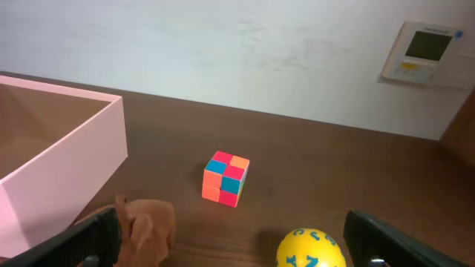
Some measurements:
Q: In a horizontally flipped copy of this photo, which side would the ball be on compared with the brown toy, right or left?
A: left
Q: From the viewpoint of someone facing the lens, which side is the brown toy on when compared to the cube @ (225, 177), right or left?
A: right
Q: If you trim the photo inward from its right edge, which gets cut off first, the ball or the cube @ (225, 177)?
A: the ball
